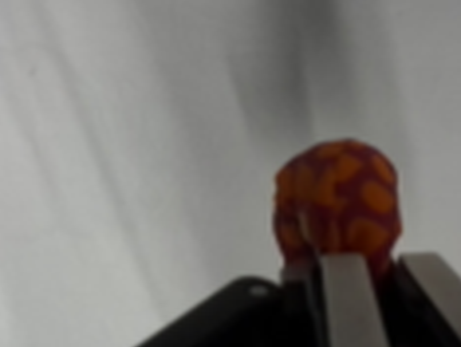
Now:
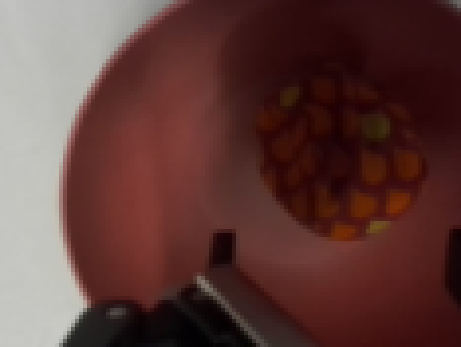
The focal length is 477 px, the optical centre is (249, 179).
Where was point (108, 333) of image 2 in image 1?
on the gripper
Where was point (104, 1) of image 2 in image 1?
out of view
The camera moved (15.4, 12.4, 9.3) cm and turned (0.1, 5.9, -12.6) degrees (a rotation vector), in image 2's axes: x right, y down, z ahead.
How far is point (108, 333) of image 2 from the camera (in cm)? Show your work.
Match in image 1: it moves with the camera, so can't triangulate
Depth by eye ~ 9.7 cm
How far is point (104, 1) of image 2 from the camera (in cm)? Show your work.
Match in image 1: out of view, so can't triangulate
Depth by eye ~ 20.4 cm
